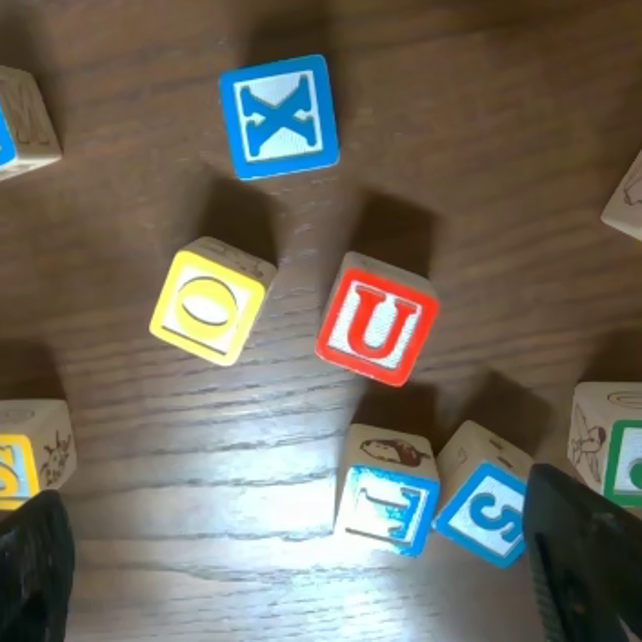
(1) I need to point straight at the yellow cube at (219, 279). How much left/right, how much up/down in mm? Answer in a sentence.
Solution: The horizontal and vertical correction to target the yellow cube at (219, 279) is 19 millimeters left and 6 millimeters up.
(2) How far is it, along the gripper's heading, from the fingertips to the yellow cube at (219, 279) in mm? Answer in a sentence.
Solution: To be level with the yellow cube at (219, 279), the gripper must still advance 95 millimeters.
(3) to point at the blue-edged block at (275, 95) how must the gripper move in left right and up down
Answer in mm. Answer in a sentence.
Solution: To line the gripper up with the blue-edged block at (275, 95), it should move 2 millimeters left and 58 millimeters up.
